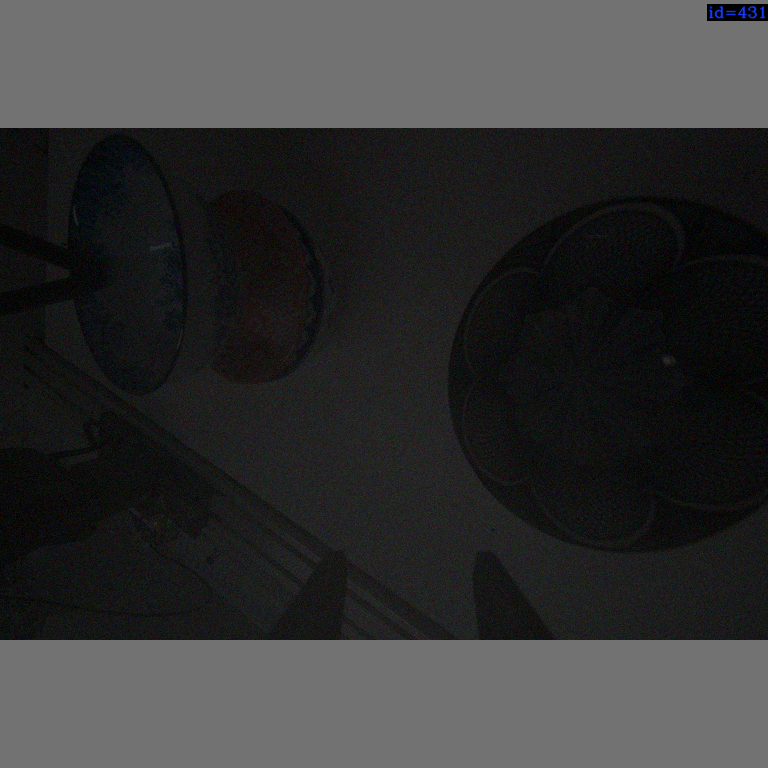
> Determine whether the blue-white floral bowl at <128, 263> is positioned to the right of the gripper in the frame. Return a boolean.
False
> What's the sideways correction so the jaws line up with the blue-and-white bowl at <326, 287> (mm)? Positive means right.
-52
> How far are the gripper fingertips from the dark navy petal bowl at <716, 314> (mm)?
140
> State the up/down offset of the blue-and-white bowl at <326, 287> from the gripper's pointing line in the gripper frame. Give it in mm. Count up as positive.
58
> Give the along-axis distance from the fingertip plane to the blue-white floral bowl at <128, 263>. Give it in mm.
135
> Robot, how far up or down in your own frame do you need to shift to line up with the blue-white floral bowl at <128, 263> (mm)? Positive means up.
73
